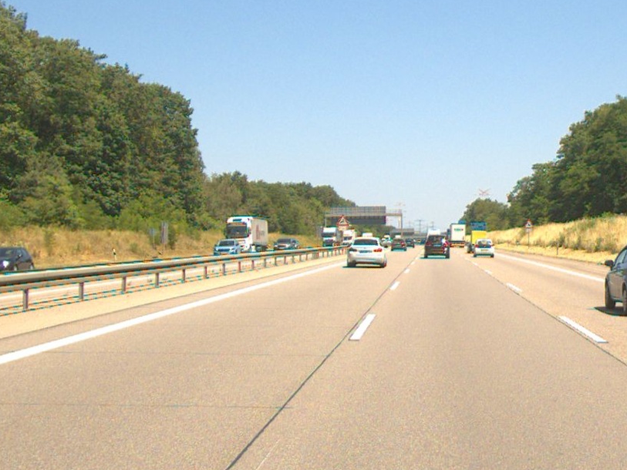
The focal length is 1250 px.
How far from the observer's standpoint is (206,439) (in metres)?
9.56

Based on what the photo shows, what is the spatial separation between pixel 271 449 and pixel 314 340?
9282 millimetres

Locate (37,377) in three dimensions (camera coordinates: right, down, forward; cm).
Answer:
(-290, 145, 1370)

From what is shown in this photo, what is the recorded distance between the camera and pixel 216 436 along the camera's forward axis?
975 cm

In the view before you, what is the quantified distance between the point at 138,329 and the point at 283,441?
37.4 ft

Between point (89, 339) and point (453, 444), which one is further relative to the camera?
point (89, 339)

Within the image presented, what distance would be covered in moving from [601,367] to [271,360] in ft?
13.2

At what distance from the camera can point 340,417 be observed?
35.1 feet

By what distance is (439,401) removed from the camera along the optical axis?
1173 cm

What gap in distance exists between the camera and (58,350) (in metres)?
16.7

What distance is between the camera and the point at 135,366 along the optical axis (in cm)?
1476

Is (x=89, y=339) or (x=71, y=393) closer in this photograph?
(x=71, y=393)

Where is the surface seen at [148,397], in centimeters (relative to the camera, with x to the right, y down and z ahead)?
(-153, 145, 1194)

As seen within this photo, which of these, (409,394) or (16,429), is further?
(409,394)

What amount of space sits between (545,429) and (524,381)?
3294 millimetres

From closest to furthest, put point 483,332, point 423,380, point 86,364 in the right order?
point 423,380, point 86,364, point 483,332

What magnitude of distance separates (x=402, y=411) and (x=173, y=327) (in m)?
10.3

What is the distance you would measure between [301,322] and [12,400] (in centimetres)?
1056

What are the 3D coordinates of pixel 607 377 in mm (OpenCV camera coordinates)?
(3265, 1514, 13618)

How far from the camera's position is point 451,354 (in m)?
16.4

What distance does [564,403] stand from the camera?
1143 centimetres

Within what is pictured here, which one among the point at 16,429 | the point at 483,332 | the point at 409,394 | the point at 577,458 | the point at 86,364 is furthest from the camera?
the point at 483,332

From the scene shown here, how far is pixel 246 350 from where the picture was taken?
16.7m
